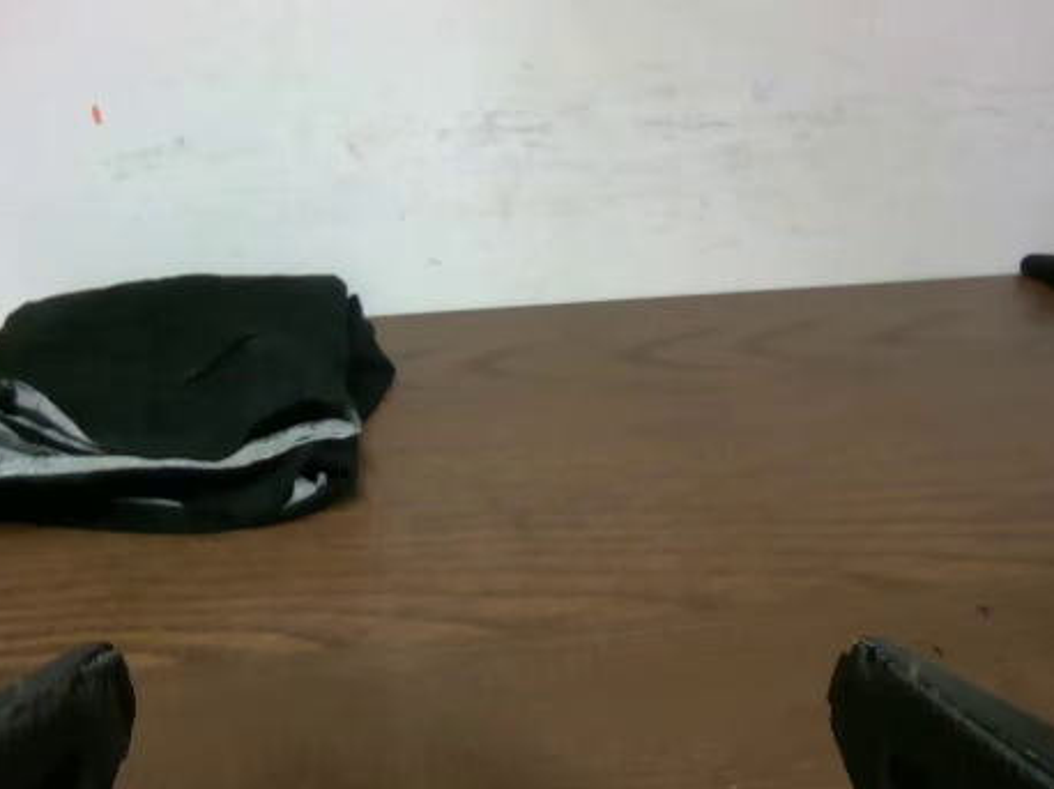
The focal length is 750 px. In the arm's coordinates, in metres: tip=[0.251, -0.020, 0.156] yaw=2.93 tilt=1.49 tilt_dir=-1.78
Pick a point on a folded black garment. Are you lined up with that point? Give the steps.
Folded black garment: at (148, 403)
Spot straight below the gripper: below the picture
Gap right in the picture: about -0.191 m
Gap up in the picture: about 0.298 m
Picture right, in the arm's axes = (cos(yaw), sin(yaw)) = (cos(2.93), sin(2.93)) = (-0.978, 0.210)
Picture up, in the arm's axes = (-sin(yaw), cos(yaw)) = (-0.210, -0.978)
Move = gap right * picture right + gap up * picture up = -0.191 * (-0.978, 0.210) + 0.298 * (-0.210, -0.978) = (0.124, -0.332) m
Goal = tip + move = (0.251, -0.020) + (0.124, -0.332) = (0.375, -0.352) m
Distance to move = sqrt(0.124^2 + (-0.332)^2) = 0.354 m
Lined up (within 0.02 m)? 0.354 >= 0.02, so no
